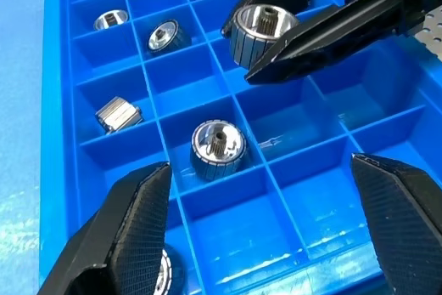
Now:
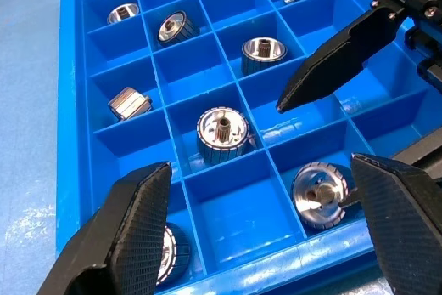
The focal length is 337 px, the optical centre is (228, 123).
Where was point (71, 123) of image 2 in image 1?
[58, 134]
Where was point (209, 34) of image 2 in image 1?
[203, 44]
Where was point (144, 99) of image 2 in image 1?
[135, 109]
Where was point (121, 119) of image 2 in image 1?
[109, 131]
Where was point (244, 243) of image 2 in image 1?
[242, 263]
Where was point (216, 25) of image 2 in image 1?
[210, 36]
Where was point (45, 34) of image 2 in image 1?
[24, 38]
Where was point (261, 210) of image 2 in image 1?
[258, 228]
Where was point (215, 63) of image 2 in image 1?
[209, 74]
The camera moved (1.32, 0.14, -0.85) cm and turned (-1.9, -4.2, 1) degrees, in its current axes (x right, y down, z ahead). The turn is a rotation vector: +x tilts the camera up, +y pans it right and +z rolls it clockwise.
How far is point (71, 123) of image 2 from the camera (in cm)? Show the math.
Match in image 1: (58, 134)
Lens distortion: small
Without the rotation = (58, 134) rotated by (1.9, 4.2, -1) degrees = (88, 125)
Parallax in x = 88 - 71 = 17 px
Pixels from centre = 88 - 228 = -140 px
Depth = (focal length * move right - pixels from centre * move ahead) / parallax = (337 * 1.32 - (-140) * (-0.85)) / 17 = (444.84 - 119) / 17 = 325.84 / 17 = 19.2 cm
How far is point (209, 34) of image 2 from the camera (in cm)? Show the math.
Match in image 1: (203, 44)
Lens distortion: small
Without the rotation = (203, 44) rotated by (1.9, 4.2, -1) degrees = (226, 33)
Parallax in x = 226 - 209 = 17 px
Pixels from centre = 226 - 228 = -2 px
Depth = (focal length * move right - pixels from centre * move ahead) / parallax = (337 * 1.32 - (-2) * (-0.85)) / 17 = (444.84 - 1.7) / 17 = 443.14 / 17 = 26.1 cm
